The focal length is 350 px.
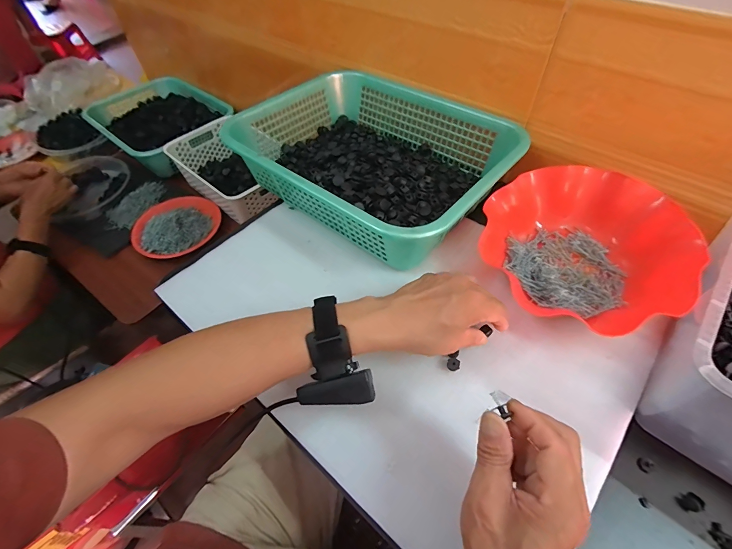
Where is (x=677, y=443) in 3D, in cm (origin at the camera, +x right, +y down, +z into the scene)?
(28.5, 15.5, 32.4)

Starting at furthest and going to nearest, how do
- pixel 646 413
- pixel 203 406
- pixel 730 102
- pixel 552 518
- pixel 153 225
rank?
pixel 153 225, pixel 730 102, pixel 646 413, pixel 203 406, pixel 552 518

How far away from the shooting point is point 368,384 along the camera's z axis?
0.329 meters

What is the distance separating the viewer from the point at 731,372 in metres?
0.362

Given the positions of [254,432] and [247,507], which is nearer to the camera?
[247,507]

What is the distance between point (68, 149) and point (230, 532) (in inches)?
48.52

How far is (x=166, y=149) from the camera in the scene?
2.875 ft

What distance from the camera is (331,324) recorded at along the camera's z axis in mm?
314

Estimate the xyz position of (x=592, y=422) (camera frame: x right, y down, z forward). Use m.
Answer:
(0.223, 0.145, 0.347)

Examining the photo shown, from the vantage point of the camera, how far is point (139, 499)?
0.712 meters

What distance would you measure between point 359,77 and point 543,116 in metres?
0.317

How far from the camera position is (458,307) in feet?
1.069

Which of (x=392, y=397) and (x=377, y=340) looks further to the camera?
(x=392, y=397)

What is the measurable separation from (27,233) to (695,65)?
116.9 cm

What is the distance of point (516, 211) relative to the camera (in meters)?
0.489

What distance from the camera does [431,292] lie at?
33.7cm

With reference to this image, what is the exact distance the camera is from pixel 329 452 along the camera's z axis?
1.169ft

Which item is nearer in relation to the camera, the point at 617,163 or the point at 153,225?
the point at 617,163

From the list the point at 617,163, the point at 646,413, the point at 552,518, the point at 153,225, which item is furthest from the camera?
the point at 153,225

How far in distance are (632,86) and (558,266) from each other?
0.219 meters

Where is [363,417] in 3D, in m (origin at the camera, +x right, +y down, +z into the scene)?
(-0.003, 0.148, 0.367)

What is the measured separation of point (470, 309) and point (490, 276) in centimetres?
16.4

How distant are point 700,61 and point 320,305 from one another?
460 mm
